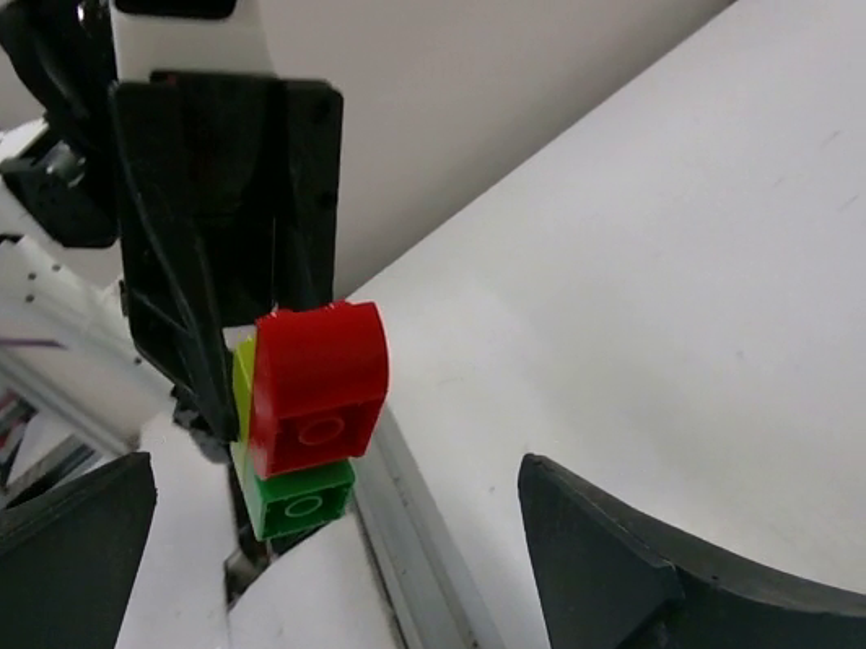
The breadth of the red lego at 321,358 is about 34 mm.
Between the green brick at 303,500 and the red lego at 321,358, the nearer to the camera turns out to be the red lego.
